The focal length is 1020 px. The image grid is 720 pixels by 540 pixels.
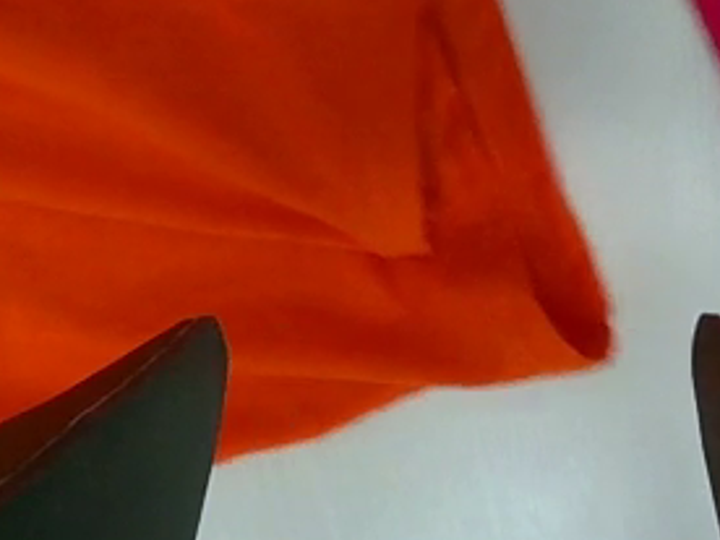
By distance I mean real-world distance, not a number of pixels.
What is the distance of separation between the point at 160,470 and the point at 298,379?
0.212 meters

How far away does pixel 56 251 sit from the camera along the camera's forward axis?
329mm

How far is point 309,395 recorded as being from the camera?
0.336 meters

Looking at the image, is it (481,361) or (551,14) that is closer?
(551,14)

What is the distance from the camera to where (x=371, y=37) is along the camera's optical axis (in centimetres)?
26.7

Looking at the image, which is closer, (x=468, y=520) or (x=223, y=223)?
(x=223, y=223)

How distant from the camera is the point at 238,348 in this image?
331 millimetres

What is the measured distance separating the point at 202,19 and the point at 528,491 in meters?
0.189

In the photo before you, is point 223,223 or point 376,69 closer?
point 376,69

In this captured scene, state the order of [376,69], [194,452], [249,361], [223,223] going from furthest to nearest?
[249,361]
[223,223]
[376,69]
[194,452]

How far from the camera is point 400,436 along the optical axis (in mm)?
347

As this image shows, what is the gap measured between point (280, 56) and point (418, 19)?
0.133 ft

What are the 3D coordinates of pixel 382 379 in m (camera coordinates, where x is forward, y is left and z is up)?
(0.327, -0.008, -0.035)

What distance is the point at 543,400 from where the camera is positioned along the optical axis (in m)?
0.332

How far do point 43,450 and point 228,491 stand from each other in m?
0.276

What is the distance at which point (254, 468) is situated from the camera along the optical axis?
14.24 inches

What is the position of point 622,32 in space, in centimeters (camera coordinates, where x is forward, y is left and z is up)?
(27.3, -7.2, 6.6)

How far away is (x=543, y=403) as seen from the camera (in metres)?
0.332

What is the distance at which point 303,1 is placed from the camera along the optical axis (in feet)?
0.899

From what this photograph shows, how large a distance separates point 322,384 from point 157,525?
212 mm

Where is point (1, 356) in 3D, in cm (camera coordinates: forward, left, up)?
(35.0, 11.7, -2.8)

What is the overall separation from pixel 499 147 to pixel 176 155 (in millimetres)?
93

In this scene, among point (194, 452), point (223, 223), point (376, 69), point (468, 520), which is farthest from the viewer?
point (468, 520)
